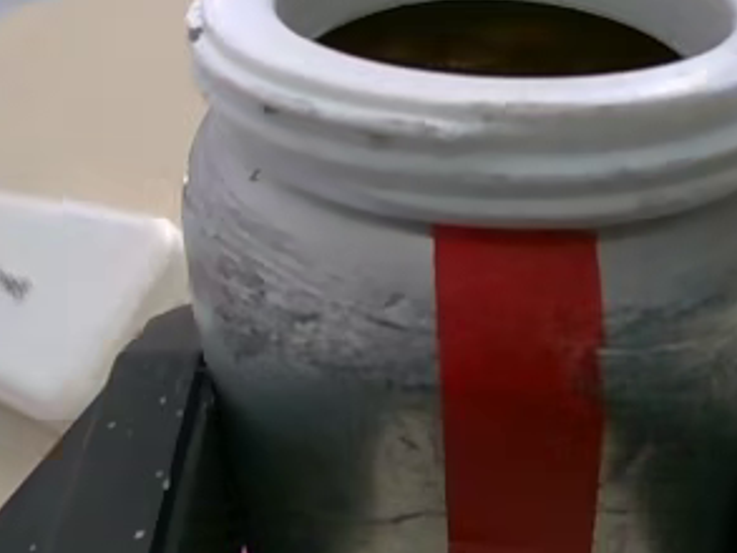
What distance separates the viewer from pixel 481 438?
0.06 meters

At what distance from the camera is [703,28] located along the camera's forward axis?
0.07 metres

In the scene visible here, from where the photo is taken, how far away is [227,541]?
7.6cm

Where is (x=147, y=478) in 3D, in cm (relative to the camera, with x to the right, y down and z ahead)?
(-1.4, 1.3, 6.4)

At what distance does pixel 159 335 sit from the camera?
78 millimetres

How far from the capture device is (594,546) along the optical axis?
0.217ft

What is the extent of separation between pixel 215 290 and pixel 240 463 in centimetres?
1.5

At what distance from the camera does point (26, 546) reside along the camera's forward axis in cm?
6.1

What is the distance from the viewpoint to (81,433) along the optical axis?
0.07m

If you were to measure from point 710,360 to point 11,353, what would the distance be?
0.38 meters

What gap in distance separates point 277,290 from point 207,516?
0.02 m

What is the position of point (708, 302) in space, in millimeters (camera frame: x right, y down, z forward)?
(21, 2, 60)

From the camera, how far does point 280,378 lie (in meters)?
0.06

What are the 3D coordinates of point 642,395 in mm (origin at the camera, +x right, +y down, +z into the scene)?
(17, 7, 61)

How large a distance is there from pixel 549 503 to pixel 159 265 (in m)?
0.32

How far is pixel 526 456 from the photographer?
6.1 cm

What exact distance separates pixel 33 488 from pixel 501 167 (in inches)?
1.45
